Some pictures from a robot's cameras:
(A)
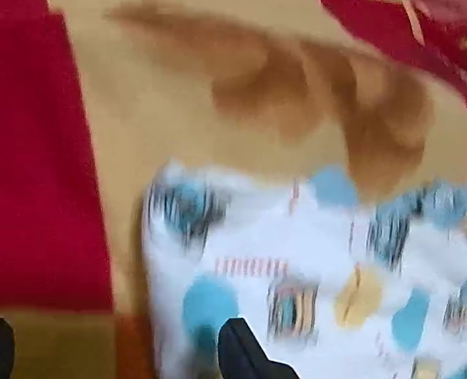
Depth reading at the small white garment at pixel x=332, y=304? 17.1cm
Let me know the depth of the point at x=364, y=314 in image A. 17.6cm
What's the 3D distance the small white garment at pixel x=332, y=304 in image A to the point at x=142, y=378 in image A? 8.7cm
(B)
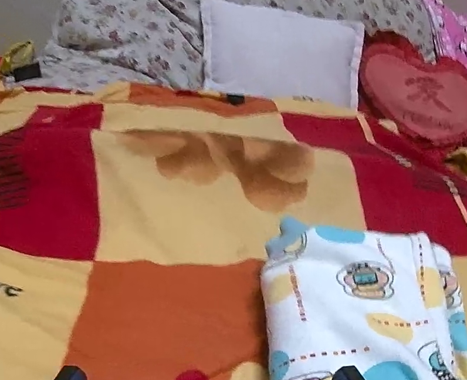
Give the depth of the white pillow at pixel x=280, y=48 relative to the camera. 79.6cm
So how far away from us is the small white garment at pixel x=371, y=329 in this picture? 17.1cm
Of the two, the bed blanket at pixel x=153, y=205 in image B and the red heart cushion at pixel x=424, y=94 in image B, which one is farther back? the red heart cushion
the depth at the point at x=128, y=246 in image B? 29.3cm
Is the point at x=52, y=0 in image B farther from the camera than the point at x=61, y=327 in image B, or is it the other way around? the point at x=52, y=0 in image B
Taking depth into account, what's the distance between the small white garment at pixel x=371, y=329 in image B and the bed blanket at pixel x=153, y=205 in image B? 20.8cm
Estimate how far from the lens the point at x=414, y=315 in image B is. 18.0cm
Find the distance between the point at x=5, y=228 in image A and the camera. 15.5cm
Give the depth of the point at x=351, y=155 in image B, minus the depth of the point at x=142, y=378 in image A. 21.2cm
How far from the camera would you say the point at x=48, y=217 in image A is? 16.3cm
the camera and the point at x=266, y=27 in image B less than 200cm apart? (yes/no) yes
